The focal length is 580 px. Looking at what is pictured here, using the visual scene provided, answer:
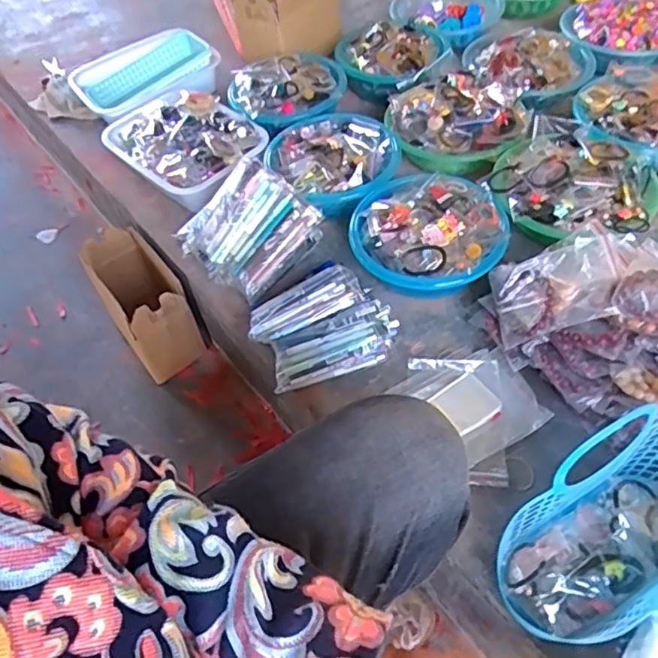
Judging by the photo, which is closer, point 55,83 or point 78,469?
point 78,469

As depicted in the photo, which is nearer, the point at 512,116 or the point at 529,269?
the point at 529,269

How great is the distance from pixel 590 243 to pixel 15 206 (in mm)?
1287

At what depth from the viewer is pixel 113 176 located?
1.140m

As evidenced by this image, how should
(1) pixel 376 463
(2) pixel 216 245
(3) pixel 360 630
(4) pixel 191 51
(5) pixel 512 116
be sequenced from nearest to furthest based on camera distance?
1. (3) pixel 360 630
2. (1) pixel 376 463
3. (2) pixel 216 245
4. (5) pixel 512 116
5. (4) pixel 191 51

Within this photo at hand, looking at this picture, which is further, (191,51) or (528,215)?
(191,51)

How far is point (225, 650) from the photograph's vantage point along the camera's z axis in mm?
265

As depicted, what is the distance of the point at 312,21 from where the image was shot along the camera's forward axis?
1.198m

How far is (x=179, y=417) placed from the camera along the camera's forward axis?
3.341ft

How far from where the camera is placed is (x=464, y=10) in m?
1.265

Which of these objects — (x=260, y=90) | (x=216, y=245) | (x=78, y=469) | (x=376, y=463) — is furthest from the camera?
(x=260, y=90)

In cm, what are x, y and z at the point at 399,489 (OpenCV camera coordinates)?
(5.4, 12.3, 44.6)

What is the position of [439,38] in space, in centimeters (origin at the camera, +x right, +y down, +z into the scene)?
(22.7, -59.6, 119.4)

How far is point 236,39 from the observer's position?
1.286 m

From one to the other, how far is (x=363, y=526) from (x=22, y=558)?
0.289 m

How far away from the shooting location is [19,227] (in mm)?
1373

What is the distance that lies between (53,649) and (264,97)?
1.020m

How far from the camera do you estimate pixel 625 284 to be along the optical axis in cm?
70.8

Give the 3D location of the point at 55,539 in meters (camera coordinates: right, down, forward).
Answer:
(-0.094, 0.073, 0.201)

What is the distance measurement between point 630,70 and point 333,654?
1116 mm

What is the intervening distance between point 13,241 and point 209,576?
4.243 feet

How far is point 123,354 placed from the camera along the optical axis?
1107 millimetres

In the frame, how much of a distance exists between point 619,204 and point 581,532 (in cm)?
49.5
